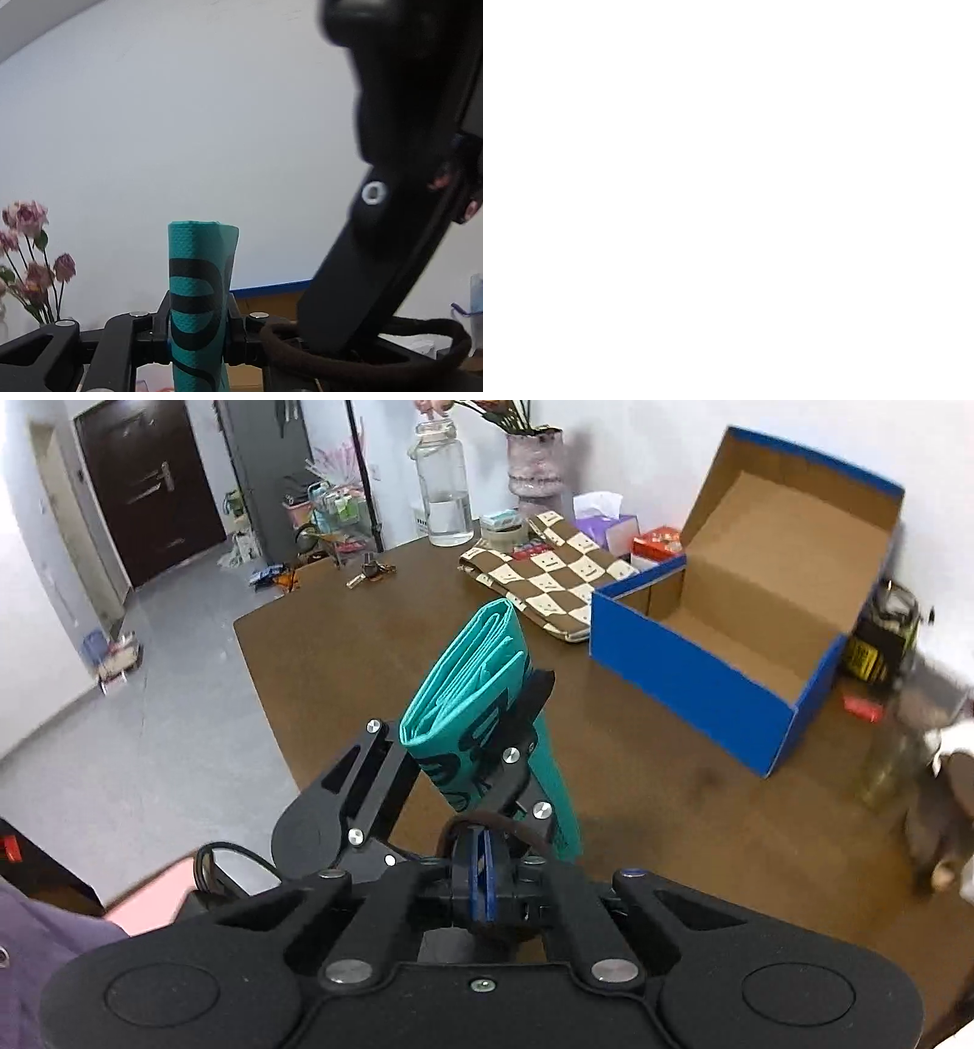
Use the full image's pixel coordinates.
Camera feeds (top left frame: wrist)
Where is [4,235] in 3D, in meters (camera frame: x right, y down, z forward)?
(-0.640, 0.100, 0.760)

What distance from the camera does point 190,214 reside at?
3.018 ft

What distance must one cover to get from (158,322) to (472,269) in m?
0.820

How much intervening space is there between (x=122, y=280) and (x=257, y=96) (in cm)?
66.6

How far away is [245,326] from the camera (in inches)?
4.15

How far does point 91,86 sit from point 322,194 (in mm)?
968

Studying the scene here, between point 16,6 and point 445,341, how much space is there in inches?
82.05

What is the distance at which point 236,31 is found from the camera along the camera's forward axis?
1078mm

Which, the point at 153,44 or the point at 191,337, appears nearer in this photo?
the point at 191,337

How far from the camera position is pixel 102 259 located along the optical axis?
95.6 centimetres

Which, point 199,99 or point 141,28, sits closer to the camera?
point 199,99

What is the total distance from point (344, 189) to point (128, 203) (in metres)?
0.619

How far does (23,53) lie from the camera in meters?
1.492

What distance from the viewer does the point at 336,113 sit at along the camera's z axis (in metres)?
0.887

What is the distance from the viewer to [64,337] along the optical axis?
79 millimetres

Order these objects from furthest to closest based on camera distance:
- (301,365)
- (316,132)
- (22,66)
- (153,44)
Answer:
1. (22,66)
2. (153,44)
3. (316,132)
4. (301,365)

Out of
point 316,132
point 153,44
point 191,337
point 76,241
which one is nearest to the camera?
point 191,337

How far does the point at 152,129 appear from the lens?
1.044m

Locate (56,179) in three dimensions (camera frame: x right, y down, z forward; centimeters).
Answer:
(-67.0, -6.8, 111.0)

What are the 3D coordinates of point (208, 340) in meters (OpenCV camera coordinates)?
(-0.009, 0.044, 0.096)

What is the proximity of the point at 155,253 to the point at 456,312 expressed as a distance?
0.804m

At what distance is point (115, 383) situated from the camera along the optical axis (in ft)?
0.196

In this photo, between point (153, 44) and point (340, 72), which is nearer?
point (340, 72)
